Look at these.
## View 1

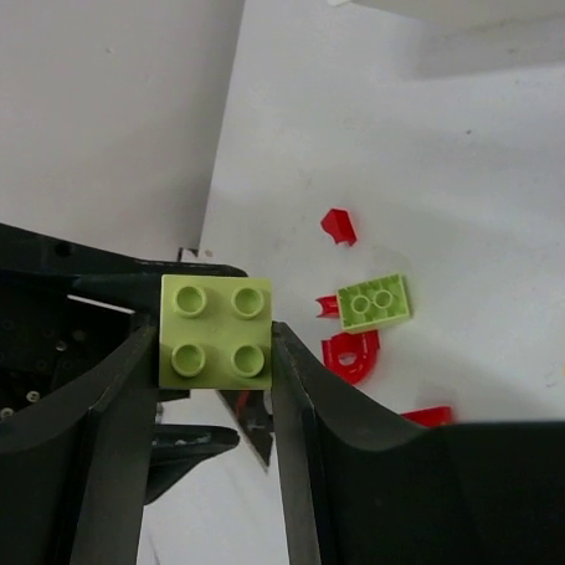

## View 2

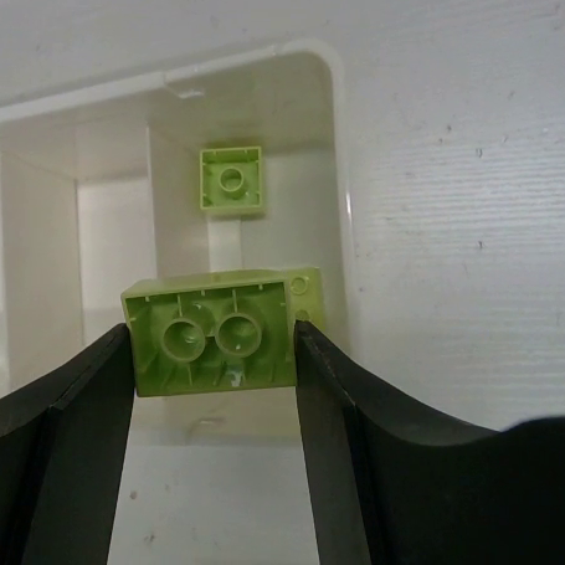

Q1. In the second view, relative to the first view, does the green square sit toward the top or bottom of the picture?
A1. top

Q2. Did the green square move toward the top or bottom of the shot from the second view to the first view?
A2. bottom

